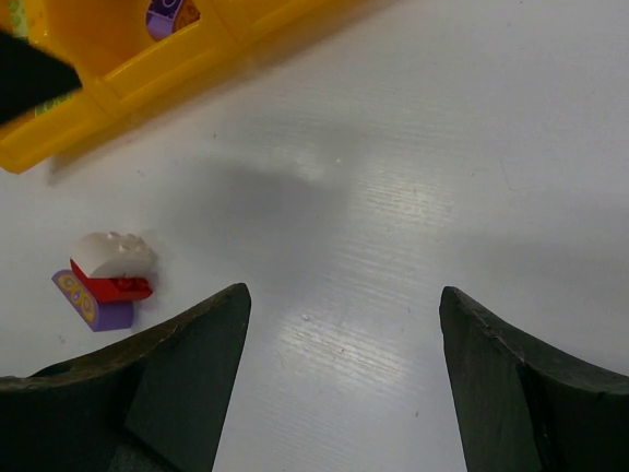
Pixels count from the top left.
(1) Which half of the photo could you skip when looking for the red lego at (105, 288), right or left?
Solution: Right
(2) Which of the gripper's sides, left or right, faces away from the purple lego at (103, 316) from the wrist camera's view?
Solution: Right
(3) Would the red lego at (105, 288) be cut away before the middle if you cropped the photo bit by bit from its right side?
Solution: No
